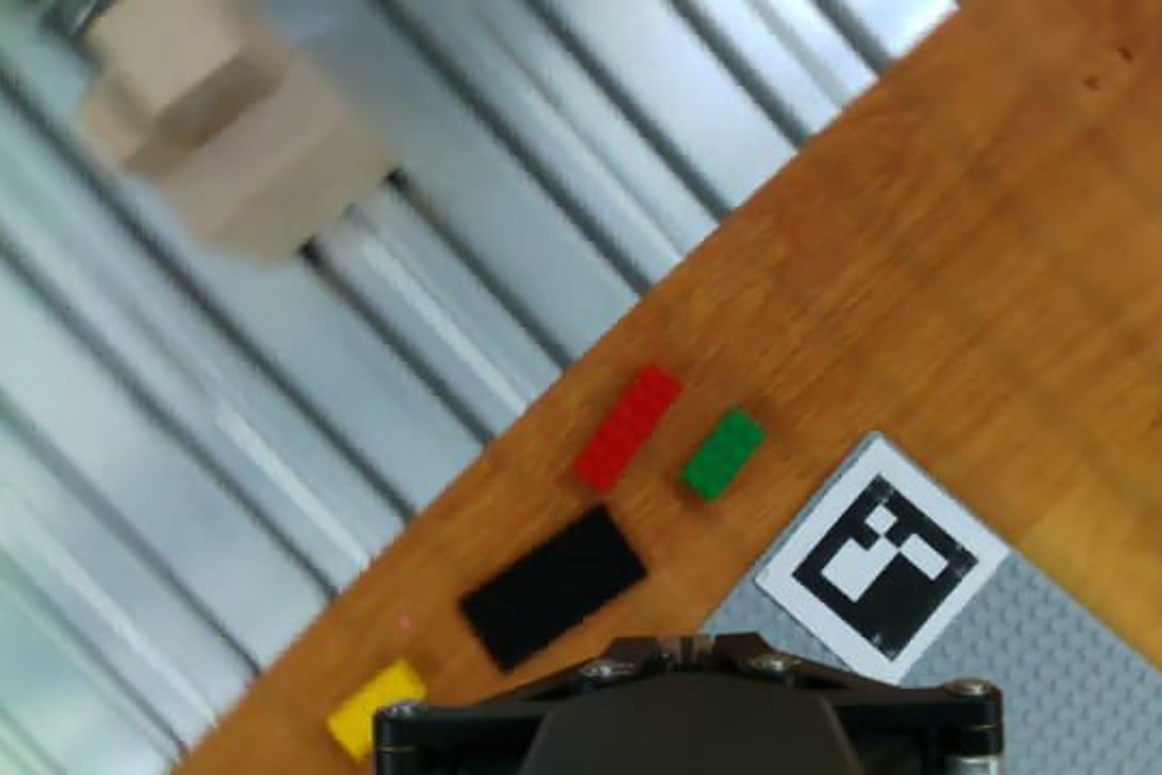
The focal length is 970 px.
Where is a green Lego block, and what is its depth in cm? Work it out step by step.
Position in the image: (726, 451)
Opposite edges: (695, 490), (749, 420)
Apparent span = sqrt((749 - 695)^2 + (490 - 420)^2) = 88 px
Actual span ≈ 3.2 cm
Distance = focal length * actual span / apparent span = 970 * 3.2 / 88 = 35.3 cm
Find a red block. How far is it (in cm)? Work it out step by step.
Position in the image: (627, 429)
Opposite edges: (588, 481), (666, 373)
Apparent span = sqrt((666 - 588)^2 + (481 - 373)^2) = 133 px
Actual span ≈ 4.8 cm
Distance = focal length * actual span / apparent span = 970 * 4.8 / 133 = 35.0 cm
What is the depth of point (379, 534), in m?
0.361
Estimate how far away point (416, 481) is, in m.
0.361
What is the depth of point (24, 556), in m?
0.357
